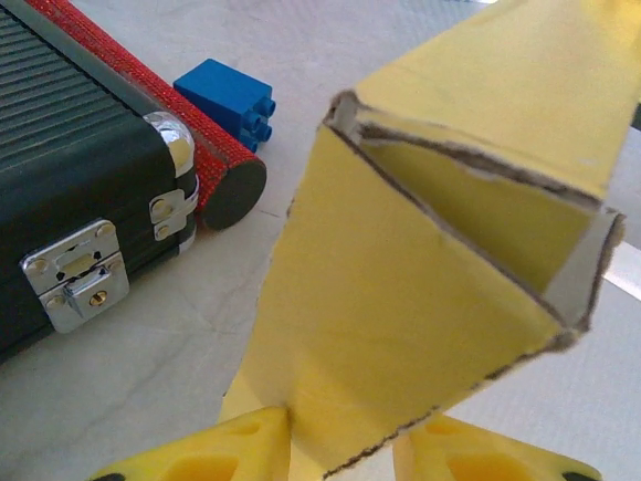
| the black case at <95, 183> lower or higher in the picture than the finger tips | higher |
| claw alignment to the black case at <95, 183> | left 0.071 metres and up 0.040 metres |
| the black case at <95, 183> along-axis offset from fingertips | 0.054 metres |
